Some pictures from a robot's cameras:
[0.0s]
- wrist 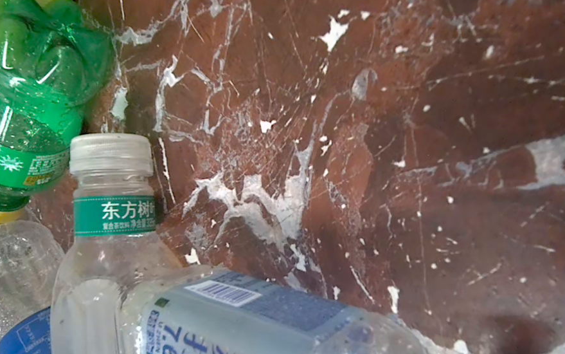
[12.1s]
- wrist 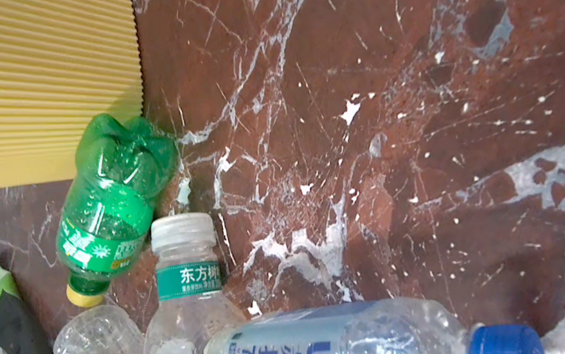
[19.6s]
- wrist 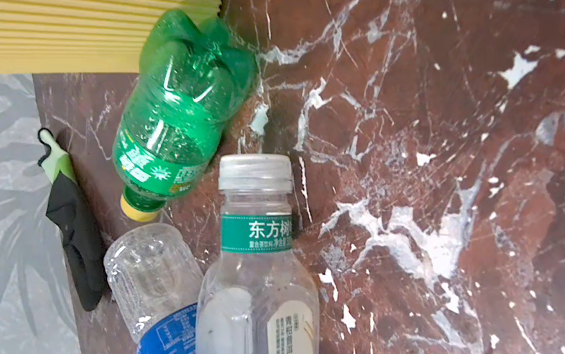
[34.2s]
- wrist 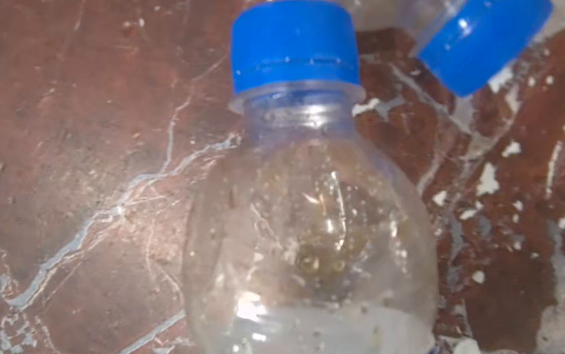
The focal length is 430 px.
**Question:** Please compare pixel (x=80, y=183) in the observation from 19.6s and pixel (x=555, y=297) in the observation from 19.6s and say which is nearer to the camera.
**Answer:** Pixel (x=555, y=297) in the observation from 19.6s

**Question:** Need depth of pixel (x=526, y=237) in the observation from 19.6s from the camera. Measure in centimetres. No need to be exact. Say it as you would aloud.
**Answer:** Fifteen centimetres

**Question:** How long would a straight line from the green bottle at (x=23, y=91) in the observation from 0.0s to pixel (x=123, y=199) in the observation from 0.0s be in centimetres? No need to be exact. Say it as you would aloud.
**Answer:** Eight centimetres

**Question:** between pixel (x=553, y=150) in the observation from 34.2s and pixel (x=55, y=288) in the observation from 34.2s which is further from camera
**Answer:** Pixel (x=55, y=288) in the observation from 34.2s

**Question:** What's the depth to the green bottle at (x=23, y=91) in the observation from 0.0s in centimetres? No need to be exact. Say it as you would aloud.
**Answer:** Twenty-four centimetres

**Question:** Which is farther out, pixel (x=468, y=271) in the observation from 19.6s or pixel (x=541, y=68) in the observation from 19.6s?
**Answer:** Pixel (x=468, y=271) in the observation from 19.6s

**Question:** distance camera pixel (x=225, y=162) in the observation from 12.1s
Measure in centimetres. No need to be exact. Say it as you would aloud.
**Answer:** Thirty centimetres

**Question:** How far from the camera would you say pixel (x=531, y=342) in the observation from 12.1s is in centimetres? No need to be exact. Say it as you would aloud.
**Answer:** Fourteen centimetres

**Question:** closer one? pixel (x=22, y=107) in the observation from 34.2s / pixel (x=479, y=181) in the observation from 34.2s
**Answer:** Pixel (x=479, y=181) in the observation from 34.2s

